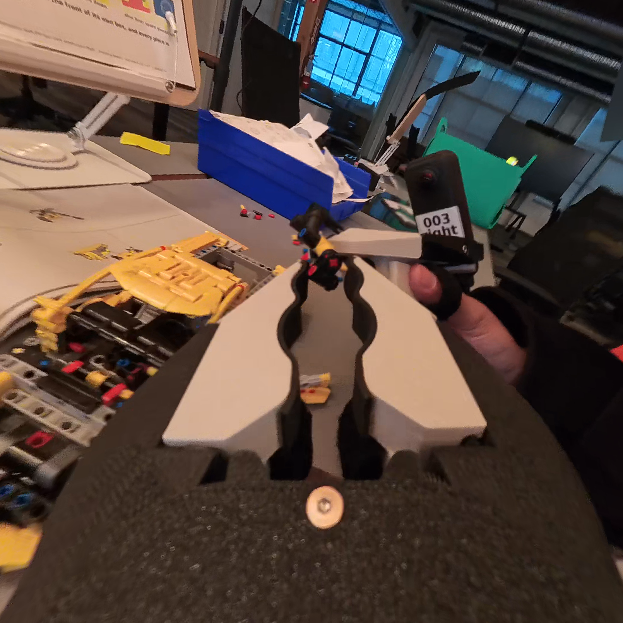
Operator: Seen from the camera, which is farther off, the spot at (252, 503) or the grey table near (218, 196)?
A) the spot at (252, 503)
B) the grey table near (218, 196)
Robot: B
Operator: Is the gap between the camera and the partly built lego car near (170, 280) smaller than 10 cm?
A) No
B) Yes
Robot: A
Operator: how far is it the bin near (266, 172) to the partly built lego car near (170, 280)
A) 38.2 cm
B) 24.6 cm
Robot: A
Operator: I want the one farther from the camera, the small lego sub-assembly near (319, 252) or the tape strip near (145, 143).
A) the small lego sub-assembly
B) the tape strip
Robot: B
